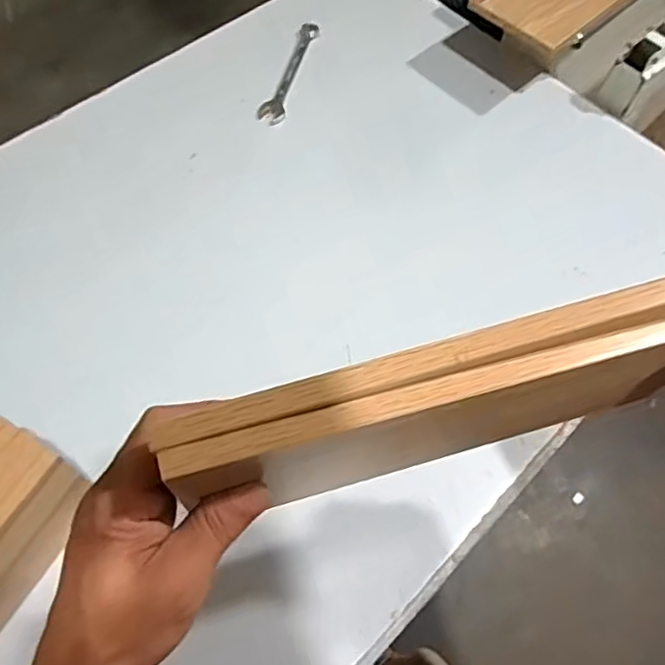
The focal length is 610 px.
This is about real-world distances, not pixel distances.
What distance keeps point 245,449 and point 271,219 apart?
0.586m

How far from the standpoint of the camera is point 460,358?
0.821 ft

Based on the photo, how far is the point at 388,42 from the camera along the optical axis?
0.879 metres

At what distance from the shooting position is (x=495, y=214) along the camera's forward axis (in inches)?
29.78

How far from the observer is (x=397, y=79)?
2.764ft

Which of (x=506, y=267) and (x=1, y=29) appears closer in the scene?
(x=506, y=267)

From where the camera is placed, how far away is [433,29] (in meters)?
0.902

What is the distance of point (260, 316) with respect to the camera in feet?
2.643

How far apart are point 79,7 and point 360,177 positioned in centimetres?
215.1

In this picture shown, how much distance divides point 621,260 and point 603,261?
0.027 m

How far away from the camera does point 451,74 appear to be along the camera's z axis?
858mm

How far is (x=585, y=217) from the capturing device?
736 millimetres

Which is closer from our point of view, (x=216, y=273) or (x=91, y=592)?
(x=91, y=592)

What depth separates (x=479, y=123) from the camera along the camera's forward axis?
31.91 inches

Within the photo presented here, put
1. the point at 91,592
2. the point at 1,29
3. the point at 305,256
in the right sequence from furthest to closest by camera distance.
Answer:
the point at 1,29
the point at 305,256
the point at 91,592

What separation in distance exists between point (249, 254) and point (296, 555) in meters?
0.402

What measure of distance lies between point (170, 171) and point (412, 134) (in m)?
0.319

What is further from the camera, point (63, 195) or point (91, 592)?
point (63, 195)

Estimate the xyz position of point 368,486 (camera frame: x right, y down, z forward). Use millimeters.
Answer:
(34, 147, 580)

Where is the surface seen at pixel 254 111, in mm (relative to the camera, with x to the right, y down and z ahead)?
(-102, -290, 791)

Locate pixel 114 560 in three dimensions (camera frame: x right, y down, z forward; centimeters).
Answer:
(-9.1, 9.5, 25.6)

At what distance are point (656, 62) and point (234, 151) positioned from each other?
0.564m

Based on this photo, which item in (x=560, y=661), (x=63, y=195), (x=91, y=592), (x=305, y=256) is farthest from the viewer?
(x=560, y=661)
